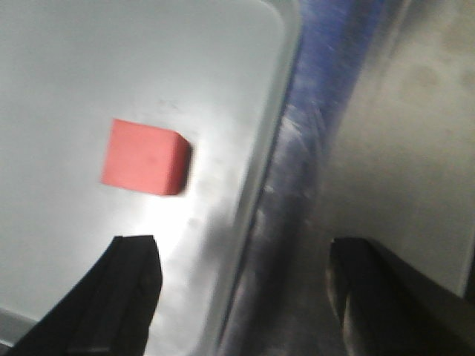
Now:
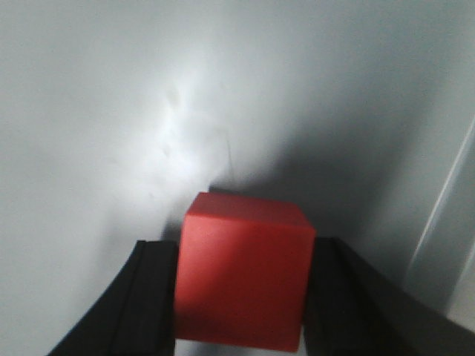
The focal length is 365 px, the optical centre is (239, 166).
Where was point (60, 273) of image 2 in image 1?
[28, 184]
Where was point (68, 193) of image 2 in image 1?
[35, 133]
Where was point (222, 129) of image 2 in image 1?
[126, 88]
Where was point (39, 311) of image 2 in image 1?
[13, 211]
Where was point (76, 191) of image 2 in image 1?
[40, 132]
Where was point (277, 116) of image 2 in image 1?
[158, 79]
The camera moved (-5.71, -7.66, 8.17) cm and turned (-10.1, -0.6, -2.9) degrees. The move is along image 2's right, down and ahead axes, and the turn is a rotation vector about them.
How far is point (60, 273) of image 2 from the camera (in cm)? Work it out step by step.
In image 1: (28, 184)
Lens distortion: small
With the camera's turn undone = (28, 184) rotated by (10.1, 0.6, 2.9) degrees = (32, 109)
Disparity in y = 109 - 273 = -164 px
Pixels from centre = 109 - 166 = -57 px
Depth = (focal length × move down - pixels from centre × move ahead) / disparity = (365 × (-7.66) - (-57) × 8.17) / (-164) = (-2795.9 - (-465.69)) / (-164) = -2330.21 / (-164) = 14.2 cm
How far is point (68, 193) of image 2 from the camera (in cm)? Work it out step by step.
In image 1: (35, 133)
Lens distortion: small
With the camera's turn undone = (35, 133) rotated by (10.1, 0.6, 2.9) degrees = (37, 56)
Disparity in y = 56 - 193 = -137 px
Pixels from centre = 56 - 166 = -110 px
Depth = (focal length × move down - pixels from centre × move ahead) / disparity = (365 × (-7.66) - (-110) × 8.17) / (-137) = (-2795.9 - (-898.7)) / (-137) = -1897.2 / (-137) = 13.8 cm
